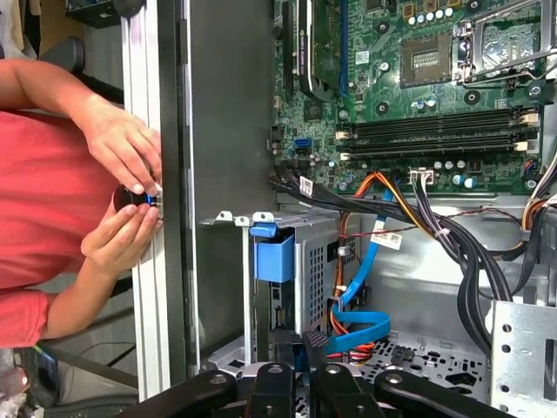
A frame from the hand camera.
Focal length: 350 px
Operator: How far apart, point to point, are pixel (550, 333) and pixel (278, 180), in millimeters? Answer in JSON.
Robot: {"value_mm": 241}
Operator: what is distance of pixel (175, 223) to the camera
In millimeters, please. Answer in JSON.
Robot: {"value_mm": 260}
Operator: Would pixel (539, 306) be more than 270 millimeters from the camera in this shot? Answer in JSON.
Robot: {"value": false}
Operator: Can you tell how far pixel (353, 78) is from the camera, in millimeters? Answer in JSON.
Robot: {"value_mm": 342}
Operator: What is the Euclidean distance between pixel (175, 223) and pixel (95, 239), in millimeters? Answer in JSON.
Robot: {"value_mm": 284}
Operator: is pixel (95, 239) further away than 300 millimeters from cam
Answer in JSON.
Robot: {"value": true}
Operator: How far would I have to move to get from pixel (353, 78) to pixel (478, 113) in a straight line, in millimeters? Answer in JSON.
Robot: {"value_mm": 119}
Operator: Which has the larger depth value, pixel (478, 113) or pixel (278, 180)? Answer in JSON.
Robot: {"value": "pixel (278, 180)"}
